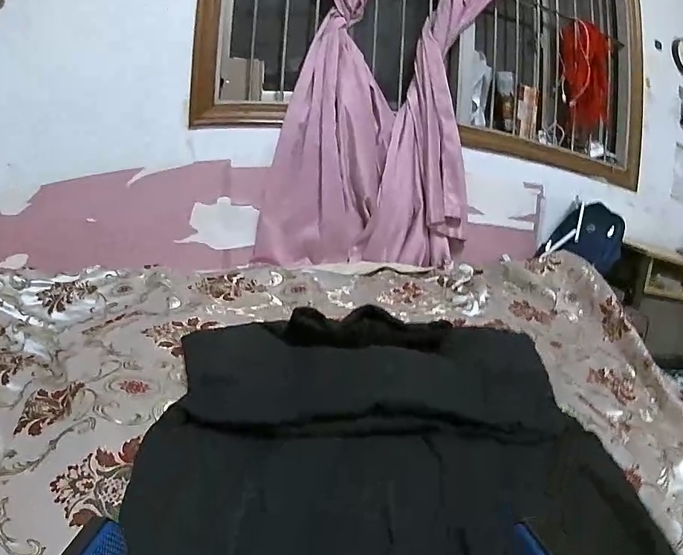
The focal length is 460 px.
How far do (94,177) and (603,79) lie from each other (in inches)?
76.20

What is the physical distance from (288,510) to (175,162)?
126.8cm

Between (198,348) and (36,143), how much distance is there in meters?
1.15

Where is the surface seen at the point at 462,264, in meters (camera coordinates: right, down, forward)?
(0.401, -0.053, 1.500)

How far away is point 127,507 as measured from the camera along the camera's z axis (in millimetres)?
311

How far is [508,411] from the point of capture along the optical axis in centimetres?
50.1

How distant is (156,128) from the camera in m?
1.32

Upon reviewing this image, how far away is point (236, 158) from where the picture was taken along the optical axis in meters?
1.40

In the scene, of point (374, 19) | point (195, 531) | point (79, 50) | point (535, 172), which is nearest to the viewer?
point (195, 531)

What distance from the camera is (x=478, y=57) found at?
1500mm

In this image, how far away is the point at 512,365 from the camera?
62.2 cm

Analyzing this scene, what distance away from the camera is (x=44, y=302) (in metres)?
1.03

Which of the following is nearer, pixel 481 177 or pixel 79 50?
pixel 79 50

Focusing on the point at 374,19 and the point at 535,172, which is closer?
the point at 374,19

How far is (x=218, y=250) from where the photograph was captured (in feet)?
4.76

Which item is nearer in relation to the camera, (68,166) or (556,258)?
(68,166)

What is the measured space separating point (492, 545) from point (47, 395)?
2.170ft

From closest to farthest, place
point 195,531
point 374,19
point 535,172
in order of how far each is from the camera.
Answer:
point 195,531 < point 374,19 < point 535,172

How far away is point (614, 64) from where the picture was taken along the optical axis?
63.81 inches

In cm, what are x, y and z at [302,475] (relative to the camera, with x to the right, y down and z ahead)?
(-3.4, 17.2, 37.4)

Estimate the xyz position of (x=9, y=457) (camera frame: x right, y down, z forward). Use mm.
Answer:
(-412, 196, 423)

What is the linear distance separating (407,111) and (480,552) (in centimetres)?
139.2

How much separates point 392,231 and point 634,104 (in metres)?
1.31
